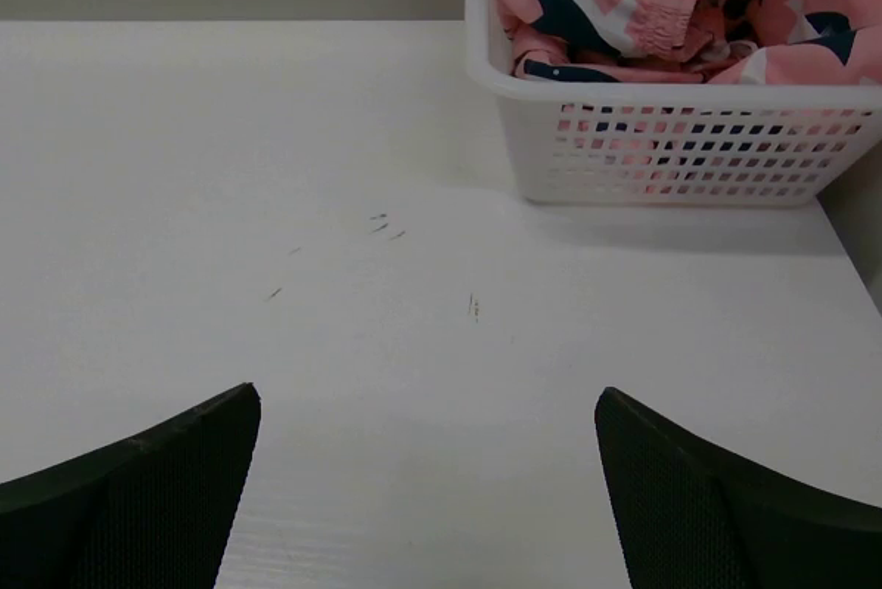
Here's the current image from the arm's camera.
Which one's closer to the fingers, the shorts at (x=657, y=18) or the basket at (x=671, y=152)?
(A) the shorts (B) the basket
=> (B) the basket
